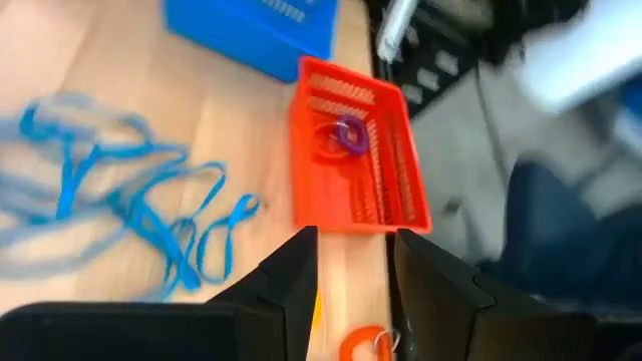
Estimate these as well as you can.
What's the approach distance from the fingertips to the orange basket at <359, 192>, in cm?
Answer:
21 cm more.
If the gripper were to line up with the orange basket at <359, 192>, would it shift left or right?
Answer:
For the orange basket at <359, 192>, it's right.
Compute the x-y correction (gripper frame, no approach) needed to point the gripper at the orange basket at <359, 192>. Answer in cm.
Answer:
It's 2 cm right and 6 cm down.
